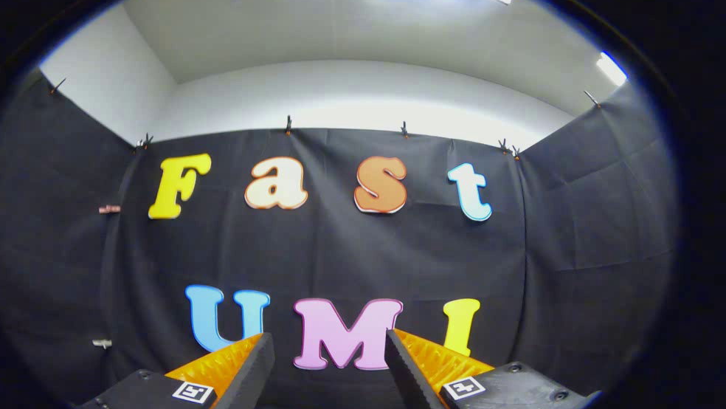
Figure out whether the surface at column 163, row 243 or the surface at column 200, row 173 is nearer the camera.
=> The surface at column 163, row 243
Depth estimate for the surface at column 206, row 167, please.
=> 33.6 in
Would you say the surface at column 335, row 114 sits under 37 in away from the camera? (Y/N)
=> N
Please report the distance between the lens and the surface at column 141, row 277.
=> 24.5 in
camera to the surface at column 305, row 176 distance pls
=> 34.8 in
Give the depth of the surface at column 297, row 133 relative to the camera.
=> 38.3 in
